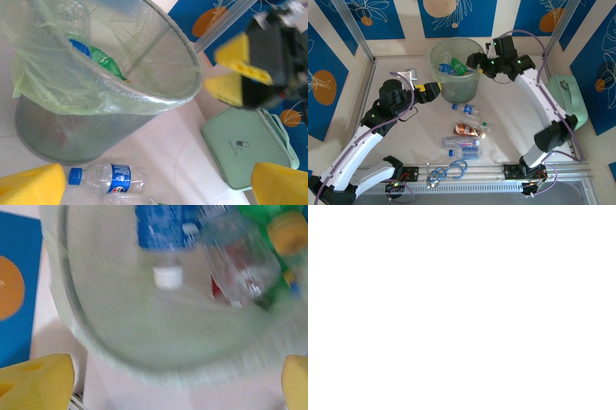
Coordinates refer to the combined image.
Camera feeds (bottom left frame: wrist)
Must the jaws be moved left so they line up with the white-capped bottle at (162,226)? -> Yes.
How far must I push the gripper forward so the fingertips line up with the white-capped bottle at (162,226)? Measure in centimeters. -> 16.7
